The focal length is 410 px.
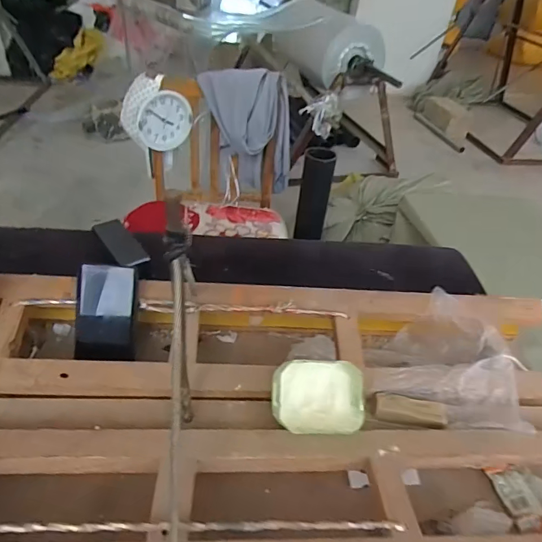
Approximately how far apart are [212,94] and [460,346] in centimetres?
89.4

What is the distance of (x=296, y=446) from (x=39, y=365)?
1.027ft

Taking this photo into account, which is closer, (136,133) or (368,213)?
(136,133)

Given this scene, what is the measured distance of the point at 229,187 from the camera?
1.311m

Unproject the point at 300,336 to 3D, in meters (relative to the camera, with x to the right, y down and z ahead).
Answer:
(0.046, 0.102, 0.646)

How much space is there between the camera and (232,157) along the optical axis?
1.266 meters

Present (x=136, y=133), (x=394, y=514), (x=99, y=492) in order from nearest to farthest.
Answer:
(x=394, y=514), (x=99, y=492), (x=136, y=133)

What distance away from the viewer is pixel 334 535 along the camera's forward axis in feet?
1.189

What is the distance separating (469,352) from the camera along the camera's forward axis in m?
0.572

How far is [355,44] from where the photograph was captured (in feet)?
7.517

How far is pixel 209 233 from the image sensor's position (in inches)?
47.98

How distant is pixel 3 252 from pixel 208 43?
216.0 cm

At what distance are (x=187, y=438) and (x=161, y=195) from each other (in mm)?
1037

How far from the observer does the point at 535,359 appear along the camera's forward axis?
2.895 ft

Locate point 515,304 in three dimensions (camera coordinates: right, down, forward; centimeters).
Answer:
(36.4, 4.9, 61.7)

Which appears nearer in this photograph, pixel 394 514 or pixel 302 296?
pixel 394 514

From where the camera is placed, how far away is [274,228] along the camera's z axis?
1.259m

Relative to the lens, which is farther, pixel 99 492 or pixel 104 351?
pixel 104 351

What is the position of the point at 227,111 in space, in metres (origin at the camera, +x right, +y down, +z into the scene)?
(-0.118, -0.435, 1.131)

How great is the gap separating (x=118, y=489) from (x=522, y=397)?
53.2cm

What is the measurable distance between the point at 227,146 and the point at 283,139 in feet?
0.601

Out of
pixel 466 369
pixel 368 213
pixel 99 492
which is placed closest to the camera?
pixel 99 492

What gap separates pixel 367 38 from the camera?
227.9cm
